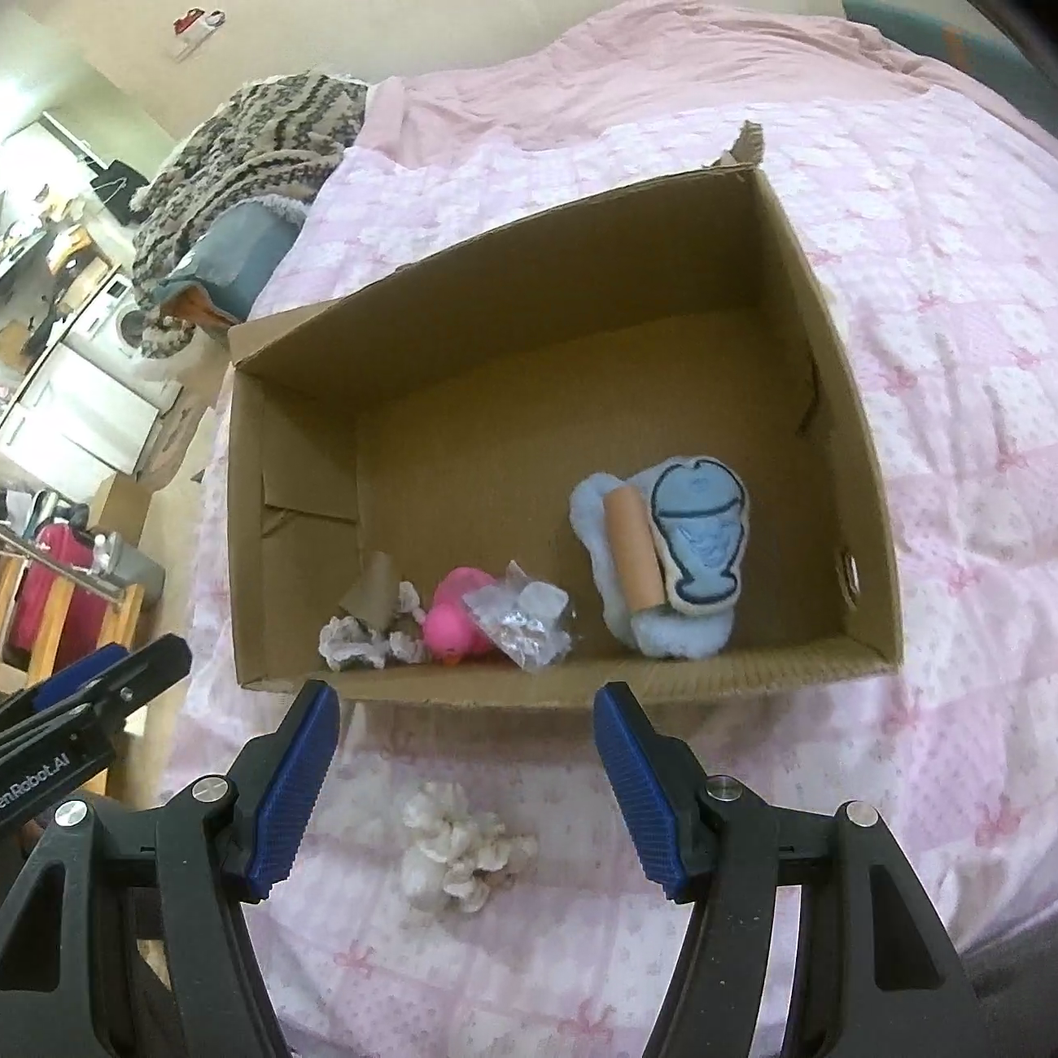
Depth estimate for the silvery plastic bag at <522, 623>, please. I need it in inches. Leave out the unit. 9
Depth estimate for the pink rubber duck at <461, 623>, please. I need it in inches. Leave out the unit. 10
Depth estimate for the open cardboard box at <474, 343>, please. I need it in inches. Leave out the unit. 10
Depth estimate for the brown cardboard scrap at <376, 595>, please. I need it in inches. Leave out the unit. 12
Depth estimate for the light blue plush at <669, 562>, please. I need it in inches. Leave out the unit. 7
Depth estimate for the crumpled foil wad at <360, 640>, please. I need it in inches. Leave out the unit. 11
